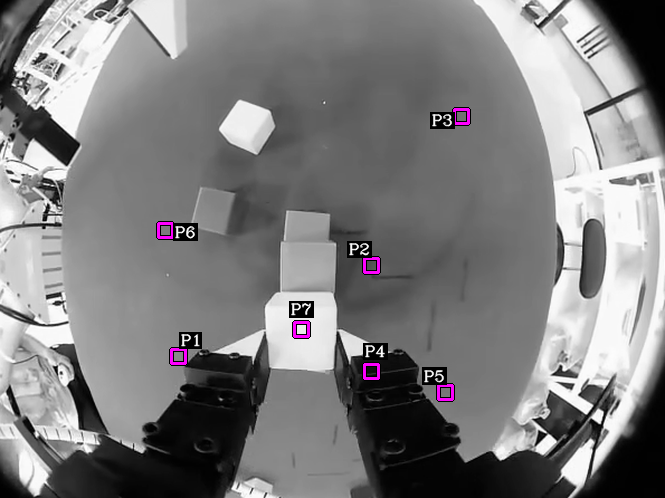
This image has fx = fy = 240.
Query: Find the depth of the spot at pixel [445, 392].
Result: 19.9 cm
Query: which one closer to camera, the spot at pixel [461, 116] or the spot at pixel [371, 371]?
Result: The spot at pixel [371, 371]
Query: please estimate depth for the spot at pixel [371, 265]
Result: 18.9 cm
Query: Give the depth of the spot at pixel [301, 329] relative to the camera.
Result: 9.6 cm
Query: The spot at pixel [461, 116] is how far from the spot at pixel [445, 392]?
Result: 28.8 cm
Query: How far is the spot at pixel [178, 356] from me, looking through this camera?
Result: 17.8 cm
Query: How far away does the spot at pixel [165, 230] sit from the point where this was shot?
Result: 17.4 cm
